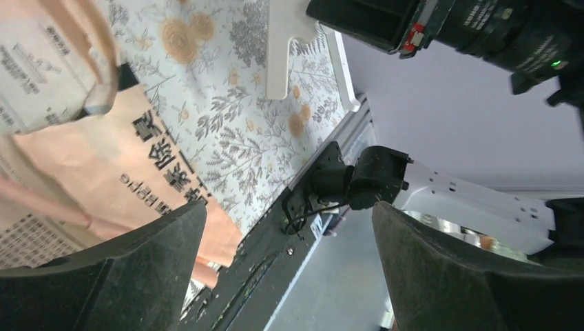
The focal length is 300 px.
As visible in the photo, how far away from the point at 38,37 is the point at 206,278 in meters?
0.206

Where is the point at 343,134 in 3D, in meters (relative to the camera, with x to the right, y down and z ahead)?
(0.106, -0.073, 0.621)

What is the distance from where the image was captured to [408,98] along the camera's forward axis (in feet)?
2.252

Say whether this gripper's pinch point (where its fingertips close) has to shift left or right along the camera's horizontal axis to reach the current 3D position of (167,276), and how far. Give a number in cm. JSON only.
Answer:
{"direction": "left", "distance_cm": 4.3}

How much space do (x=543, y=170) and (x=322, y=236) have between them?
0.521 meters

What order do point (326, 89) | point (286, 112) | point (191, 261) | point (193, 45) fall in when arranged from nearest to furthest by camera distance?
1. point (191, 261)
2. point (193, 45)
3. point (286, 112)
4. point (326, 89)

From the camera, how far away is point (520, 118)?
1.972 feet

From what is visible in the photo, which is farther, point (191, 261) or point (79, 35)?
point (79, 35)

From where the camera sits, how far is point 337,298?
571 millimetres

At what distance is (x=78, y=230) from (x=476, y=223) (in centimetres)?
44.2

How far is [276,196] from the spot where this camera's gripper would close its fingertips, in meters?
0.288

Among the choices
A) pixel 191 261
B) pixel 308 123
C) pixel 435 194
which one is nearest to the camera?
pixel 191 261

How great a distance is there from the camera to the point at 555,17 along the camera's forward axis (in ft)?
0.697

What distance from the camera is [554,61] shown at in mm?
224

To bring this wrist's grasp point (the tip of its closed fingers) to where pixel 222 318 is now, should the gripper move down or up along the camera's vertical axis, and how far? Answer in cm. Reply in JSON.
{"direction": "down", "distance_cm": 15.6}

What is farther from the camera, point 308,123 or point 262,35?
point 308,123

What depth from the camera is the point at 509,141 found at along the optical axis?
0.636m

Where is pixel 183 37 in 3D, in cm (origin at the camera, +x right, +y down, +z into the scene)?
(-11.9, -14.2, 31.8)

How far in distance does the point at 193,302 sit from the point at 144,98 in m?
0.214

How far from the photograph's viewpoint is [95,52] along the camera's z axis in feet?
0.680

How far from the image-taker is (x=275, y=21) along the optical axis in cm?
25.8

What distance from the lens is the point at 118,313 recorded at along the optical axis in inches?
2.96

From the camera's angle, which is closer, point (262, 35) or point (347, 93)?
point (262, 35)

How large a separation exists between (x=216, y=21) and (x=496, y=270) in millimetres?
380

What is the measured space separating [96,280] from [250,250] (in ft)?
1.084

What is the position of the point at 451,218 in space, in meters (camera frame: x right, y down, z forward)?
(0.221, 0.070, 0.410)

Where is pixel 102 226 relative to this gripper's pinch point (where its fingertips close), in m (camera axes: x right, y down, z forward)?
(-0.119, 0.018, 0.036)
